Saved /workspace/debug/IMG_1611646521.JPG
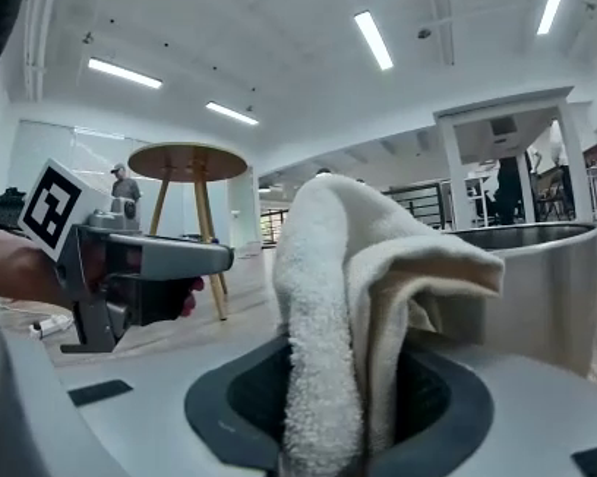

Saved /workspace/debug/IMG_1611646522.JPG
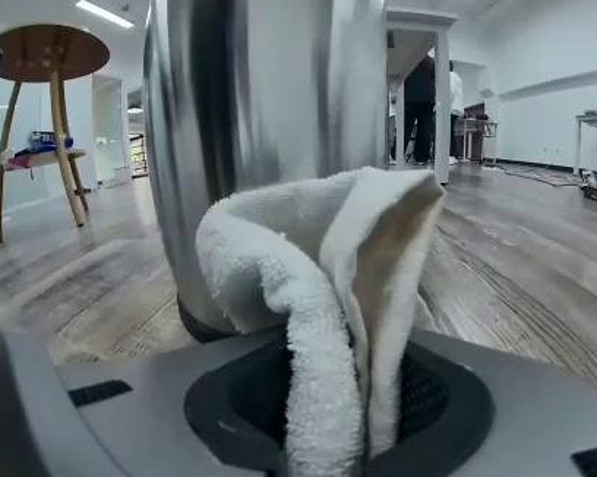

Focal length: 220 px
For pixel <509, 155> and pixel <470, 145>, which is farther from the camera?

pixel <470, 145>

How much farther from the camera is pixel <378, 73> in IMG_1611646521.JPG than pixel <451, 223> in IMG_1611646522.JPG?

3.33 metres

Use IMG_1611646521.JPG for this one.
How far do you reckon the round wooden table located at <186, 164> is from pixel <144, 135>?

4.12 metres

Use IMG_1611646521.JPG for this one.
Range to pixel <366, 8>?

2.17 metres

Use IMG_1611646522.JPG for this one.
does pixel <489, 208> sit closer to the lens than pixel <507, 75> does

yes

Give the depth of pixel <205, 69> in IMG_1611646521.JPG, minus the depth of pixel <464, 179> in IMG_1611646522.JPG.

2.53 metres

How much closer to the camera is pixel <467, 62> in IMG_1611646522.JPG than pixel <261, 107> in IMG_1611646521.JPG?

2.26 metres

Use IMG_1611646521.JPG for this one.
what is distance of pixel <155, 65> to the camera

3.12 metres

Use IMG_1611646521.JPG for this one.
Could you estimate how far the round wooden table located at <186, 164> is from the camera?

1.00 metres

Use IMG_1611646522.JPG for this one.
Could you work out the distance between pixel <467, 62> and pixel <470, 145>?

1.87 metres

